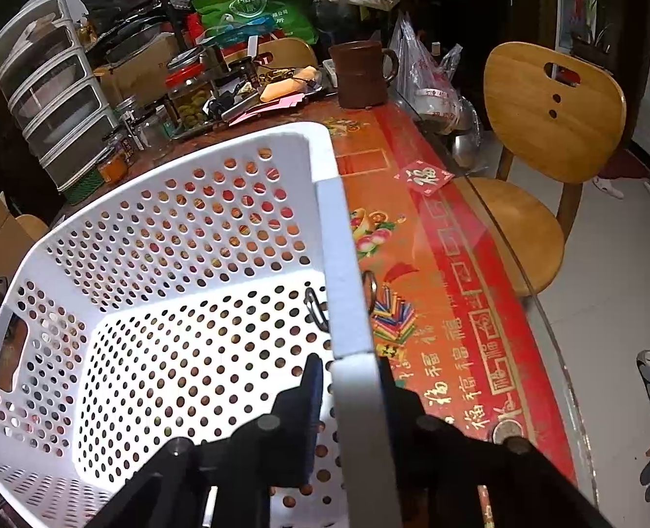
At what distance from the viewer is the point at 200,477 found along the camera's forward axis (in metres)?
0.064

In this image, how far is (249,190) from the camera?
7.35 inches

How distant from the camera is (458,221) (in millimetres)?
257

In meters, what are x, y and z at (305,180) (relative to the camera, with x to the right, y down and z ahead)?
(-0.012, -0.050, 0.176)

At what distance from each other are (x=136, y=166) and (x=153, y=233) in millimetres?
509

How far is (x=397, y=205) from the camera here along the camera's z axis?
0.943 feet

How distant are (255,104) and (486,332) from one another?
0.553 meters

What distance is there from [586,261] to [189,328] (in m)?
1.526

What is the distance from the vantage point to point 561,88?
1.561 feet

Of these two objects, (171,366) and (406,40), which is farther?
(406,40)

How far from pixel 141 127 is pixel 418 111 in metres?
0.649

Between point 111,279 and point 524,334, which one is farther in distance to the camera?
point 111,279

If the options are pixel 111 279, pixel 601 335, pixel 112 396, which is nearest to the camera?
pixel 112 396

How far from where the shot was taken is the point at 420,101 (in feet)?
2.149

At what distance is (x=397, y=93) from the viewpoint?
494 mm

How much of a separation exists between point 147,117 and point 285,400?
2.044 feet

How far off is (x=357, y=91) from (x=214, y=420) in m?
0.502

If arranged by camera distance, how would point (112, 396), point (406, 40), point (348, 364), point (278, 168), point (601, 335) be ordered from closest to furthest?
point (348, 364) < point (278, 168) < point (112, 396) < point (406, 40) < point (601, 335)

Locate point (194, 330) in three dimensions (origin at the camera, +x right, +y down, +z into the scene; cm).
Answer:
(-10.7, 5.3, 22.5)

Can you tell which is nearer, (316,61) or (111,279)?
(111,279)

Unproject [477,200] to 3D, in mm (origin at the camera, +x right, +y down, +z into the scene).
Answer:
(153, -67, 271)

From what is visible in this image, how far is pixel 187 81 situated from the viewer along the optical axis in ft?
1.627

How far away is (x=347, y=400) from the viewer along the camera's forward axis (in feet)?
0.203
